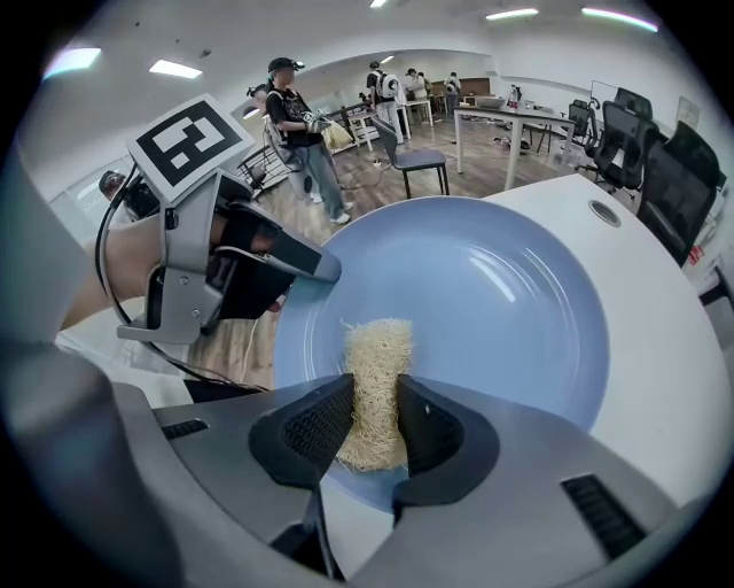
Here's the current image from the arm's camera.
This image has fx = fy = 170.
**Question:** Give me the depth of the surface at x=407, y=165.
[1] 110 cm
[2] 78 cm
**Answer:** [1]

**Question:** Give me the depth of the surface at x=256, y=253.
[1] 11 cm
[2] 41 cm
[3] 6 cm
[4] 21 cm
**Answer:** [1]

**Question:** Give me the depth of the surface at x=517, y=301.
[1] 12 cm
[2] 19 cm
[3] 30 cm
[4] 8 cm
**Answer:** [1]

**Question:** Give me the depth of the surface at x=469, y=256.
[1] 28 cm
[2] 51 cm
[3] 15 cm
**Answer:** [3]

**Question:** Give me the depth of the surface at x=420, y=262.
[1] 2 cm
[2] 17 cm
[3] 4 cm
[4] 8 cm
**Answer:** [2]

